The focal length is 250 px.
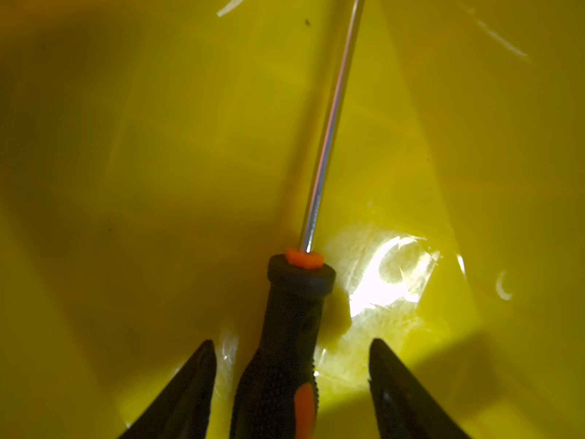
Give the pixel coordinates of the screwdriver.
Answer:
(296, 304)

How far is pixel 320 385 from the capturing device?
11.0 cm

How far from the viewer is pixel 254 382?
3.38 inches

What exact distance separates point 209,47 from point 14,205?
8.5cm

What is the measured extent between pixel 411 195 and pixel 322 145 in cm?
4.2

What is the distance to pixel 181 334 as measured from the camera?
9.8 centimetres

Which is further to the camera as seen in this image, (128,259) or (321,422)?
(321,422)

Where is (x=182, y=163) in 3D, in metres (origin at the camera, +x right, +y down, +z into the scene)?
(-0.040, -0.019, 0.089)

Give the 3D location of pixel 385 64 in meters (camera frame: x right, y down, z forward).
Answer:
(0.035, -0.055, 0.091)

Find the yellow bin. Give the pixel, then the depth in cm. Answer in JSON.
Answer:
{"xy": [98, 189], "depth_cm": 8.7}

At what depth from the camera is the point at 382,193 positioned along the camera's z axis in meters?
0.099

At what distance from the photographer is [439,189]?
10.0 centimetres

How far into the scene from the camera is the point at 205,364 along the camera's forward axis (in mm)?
84

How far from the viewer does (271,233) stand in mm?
97

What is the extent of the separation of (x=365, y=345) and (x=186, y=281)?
80 millimetres

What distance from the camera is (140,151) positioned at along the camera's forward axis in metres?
0.086

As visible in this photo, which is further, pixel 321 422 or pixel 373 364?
pixel 321 422
